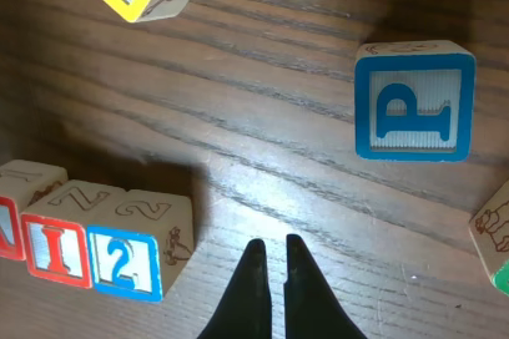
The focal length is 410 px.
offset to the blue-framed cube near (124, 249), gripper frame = 5.1 centimeters left / 3.3 centimeters down / 4.3 centimeters forward
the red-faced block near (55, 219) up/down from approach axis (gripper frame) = 2.5 centimeters down
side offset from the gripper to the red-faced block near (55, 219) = 7.9 centimeters left
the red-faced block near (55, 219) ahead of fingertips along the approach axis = 5.1 centimeters
